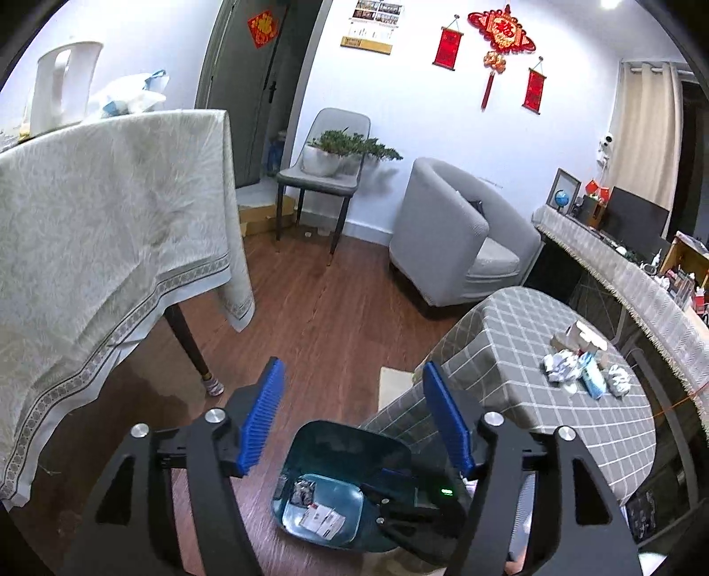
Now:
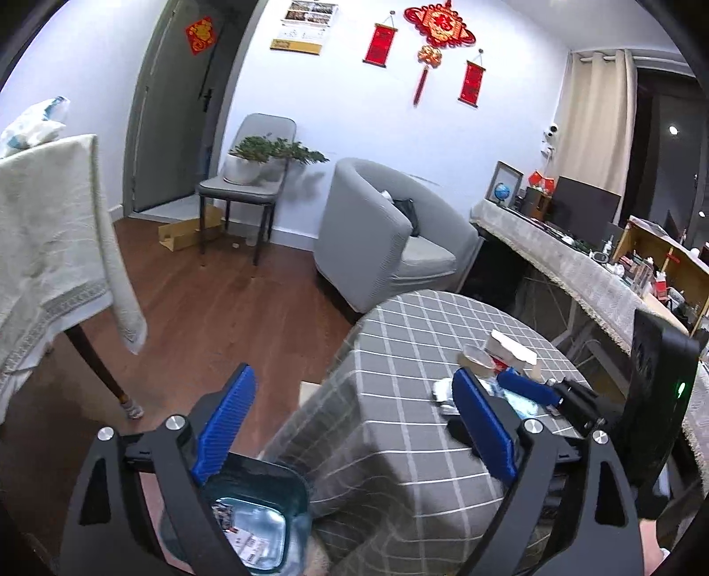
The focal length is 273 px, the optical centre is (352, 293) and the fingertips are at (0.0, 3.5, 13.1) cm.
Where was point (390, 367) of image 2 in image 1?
[511, 344]
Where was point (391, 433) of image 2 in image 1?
[522, 391]
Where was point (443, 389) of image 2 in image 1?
[550, 362]
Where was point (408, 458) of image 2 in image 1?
[535, 410]
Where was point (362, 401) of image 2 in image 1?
[500, 367]
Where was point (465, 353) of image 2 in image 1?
[557, 338]
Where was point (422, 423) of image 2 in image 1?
[538, 386]
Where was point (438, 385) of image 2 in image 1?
[547, 359]
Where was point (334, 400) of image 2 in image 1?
[467, 370]
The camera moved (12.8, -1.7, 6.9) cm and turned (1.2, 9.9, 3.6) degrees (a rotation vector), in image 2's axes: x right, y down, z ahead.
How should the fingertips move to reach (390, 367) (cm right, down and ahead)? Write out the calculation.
In image 1: (511, 344)
Lens distortion: too large to triangulate
Depth by eye ≈ 30.7 cm
Right of the camera ≈ 4.4 cm
Down from the camera ≈ 8.6 cm
Offset = (right, down, depth) - fingertips = (4.4, 8.6, 30.7) - (0.0, 3.5, 13.1) = (4.4, 5.1, 17.6) cm
If I closed now, would that point be between the fingertips? no
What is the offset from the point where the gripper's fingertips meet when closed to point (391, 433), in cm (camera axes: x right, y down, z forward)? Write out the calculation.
In image 1: (522, 391)
Lens distortion: too large to triangulate
Depth by eye ≈ 22.7 cm
Right of the camera ≈ 3.5 cm
Down from the camera ≈ 13.0 cm
Offset = (right, down, depth) - fingertips = (3.5, 13.0, 22.7) - (0.0, 3.5, 13.1) = (3.5, 9.5, 9.6) cm
If I closed now, would that point be between the fingertips? no
